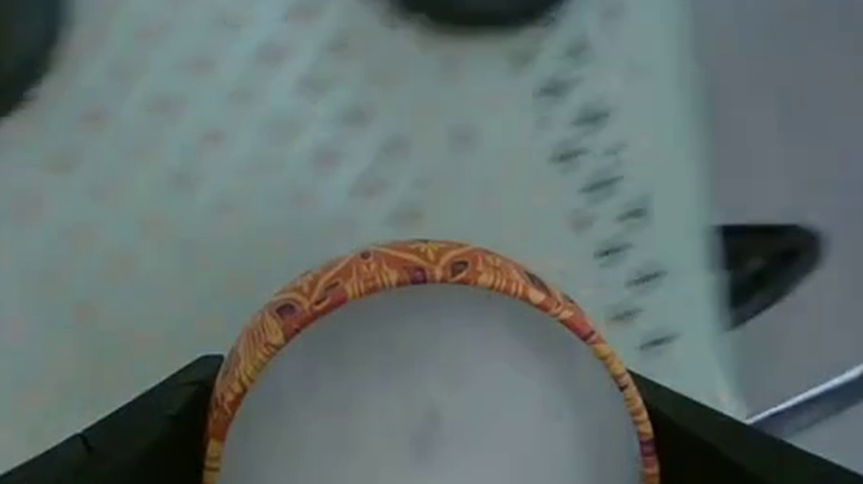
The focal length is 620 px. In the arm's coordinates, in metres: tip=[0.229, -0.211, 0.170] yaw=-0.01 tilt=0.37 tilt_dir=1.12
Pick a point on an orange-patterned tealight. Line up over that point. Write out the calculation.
Orange-patterned tealight: pixel (425, 435)
Spot straight below the gripper: (408, 384)
Offset right in the picture ≈ -0.005 m (measured in the arm's xy plane; from this camera angle, the point appears right of the landing spot)
Offset up in the picture ≈ -0.002 m
Picture right, in the arm's axes = (cos(yaw), sin(yaw)) = (cos(-0.01), sin(-0.01)) = (1.000, -0.010)
Picture up, in the arm's axes = (-sin(yaw), cos(yaw)) = (0.010, 1.000)
Move = offset right * picture right + offset up * picture up = -0.005 * (1.000, -0.010) + (-0.002) * (0.010, 1.000) = (-0.005, -0.002) m
Goal = tip + move = (0.229, -0.211) + (-0.005, -0.002) = (0.224, -0.213) m
Distance to move = sqrt((-0.005)^2 + (-0.002)^2) = 0.005 m
Already lined up (within 0.02 m)? 0.005 < 0.02, so yes
